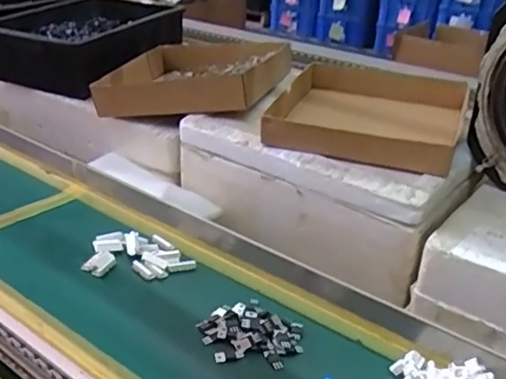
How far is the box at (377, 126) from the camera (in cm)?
67.3
